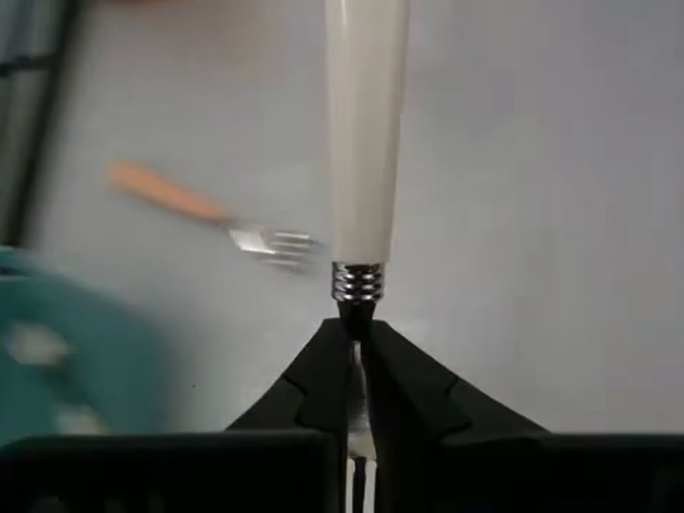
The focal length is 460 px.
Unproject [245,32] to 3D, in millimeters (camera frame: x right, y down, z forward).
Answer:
(-91, -212, 431)

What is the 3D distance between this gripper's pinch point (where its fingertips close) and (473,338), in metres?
0.21

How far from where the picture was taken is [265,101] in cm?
40.1

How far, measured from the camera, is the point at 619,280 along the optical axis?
0.940ft

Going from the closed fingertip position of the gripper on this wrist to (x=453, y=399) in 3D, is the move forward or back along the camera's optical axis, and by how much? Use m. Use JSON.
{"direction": "back", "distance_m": 0.041}

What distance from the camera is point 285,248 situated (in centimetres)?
35.3

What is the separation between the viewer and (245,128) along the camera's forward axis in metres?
0.40

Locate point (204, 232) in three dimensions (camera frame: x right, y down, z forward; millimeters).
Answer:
(-115, -20, 379)

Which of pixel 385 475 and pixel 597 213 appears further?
pixel 597 213

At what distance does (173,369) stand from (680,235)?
13.88 inches

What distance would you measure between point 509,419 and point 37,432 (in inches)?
15.42

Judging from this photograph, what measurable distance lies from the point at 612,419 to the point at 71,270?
1.411ft

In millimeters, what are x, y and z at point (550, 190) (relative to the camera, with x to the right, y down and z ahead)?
(137, -44, 313)

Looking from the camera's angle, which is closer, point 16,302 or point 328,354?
point 328,354

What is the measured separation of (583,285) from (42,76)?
525mm

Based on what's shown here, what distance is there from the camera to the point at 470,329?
0.986 ft

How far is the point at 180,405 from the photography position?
0.34 metres

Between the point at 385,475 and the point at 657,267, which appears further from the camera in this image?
the point at 657,267

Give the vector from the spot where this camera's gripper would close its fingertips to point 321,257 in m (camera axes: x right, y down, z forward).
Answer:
(-0.019, -0.020, 0.234)

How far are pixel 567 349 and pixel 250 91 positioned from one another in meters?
0.32

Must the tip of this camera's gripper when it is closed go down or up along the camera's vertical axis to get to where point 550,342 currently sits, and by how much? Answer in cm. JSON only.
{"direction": "down", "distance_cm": 3.2}

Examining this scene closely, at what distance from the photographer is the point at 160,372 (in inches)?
13.76

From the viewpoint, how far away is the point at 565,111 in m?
0.33

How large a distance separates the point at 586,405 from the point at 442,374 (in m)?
0.24

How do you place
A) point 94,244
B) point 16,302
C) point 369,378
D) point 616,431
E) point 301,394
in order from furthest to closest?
point 94,244, point 16,302, point 616,431, point 369,378, point 301,394

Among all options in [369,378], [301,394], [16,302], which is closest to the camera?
[301,394]

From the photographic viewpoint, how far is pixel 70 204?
42.6 cm
